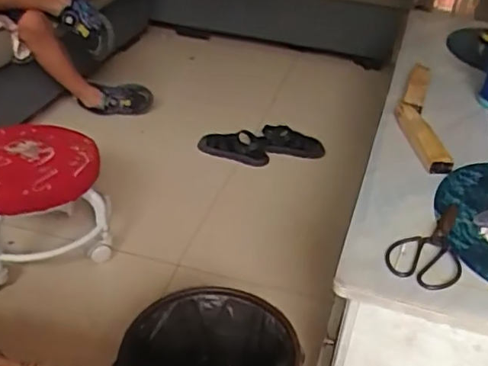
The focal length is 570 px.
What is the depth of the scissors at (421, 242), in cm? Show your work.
Edge pixels: (447, 206), (447, 287)
Actual span across the line of sight ~ 11.7 cm
Apparent span = 287 - 206 = 81 px
Distance = focal length * actual span / apparent span = 570 * 11.7 / 81 = 82.3 cm
